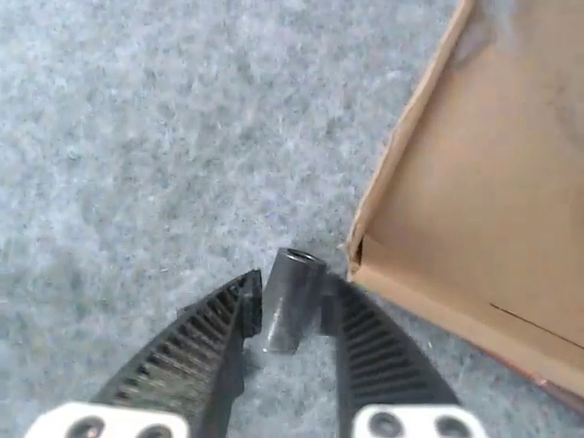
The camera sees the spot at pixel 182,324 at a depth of 10.2 centimeters.
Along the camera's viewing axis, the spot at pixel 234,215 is 16.2 centimeters out.
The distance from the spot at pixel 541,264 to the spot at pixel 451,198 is 3.8 centimeters.
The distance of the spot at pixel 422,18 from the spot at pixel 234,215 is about 10.0 centimeters.
